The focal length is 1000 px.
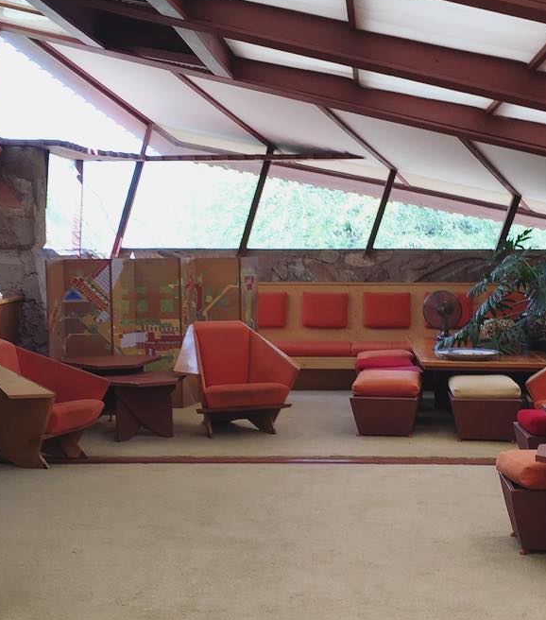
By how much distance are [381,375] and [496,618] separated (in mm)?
4108

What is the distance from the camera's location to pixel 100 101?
11082mm

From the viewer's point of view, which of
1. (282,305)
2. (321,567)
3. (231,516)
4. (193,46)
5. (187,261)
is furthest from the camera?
(282,305)

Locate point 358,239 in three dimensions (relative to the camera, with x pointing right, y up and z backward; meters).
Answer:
(0.99, 0.82, -11.57)

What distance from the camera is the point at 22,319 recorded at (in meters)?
9.41

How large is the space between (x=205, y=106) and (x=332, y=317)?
2662 mm

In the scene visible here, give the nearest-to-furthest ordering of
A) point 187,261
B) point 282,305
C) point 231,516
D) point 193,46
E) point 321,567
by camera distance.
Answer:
1. point 321,567
2. point 231,516
3. point 193,46
4. point 187,261
5. point 282,305

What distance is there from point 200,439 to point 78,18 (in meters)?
3.28

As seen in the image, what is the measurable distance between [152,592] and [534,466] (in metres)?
1.83

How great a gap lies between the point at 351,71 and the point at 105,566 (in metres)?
4.17

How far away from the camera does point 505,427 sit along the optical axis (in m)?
7.63

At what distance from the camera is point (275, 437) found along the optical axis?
791 centimetres

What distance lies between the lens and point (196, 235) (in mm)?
12016

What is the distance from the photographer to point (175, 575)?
4.63 meters

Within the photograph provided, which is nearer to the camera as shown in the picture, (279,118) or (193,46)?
(193,46)

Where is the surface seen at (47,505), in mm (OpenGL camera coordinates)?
(-1291, -1113, -5936)

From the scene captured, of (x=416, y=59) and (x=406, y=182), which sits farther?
(x=406, y=182)

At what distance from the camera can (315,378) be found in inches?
418

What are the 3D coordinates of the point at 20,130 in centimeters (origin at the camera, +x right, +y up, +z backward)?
(-265, 188, -1053)

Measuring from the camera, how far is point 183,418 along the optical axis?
8877 millimetres

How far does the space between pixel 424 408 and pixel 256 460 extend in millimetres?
2727

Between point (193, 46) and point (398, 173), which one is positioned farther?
point (398, 173)

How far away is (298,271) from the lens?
11580 millimetres
